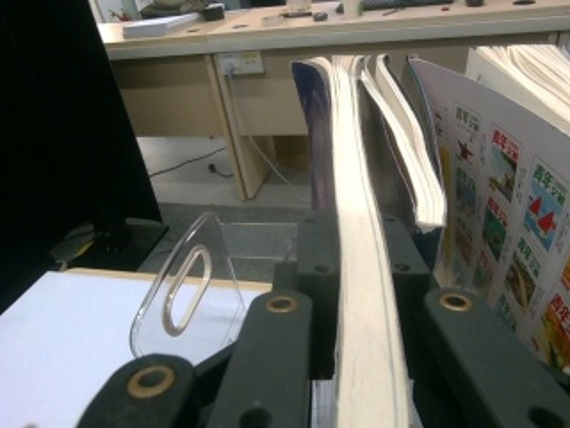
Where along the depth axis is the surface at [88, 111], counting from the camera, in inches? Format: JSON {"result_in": 53.3}
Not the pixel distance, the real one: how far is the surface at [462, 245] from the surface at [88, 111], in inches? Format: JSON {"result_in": 55.5}
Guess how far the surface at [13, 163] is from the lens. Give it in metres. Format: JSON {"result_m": 1.368}
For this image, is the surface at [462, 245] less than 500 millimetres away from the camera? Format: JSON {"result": true}
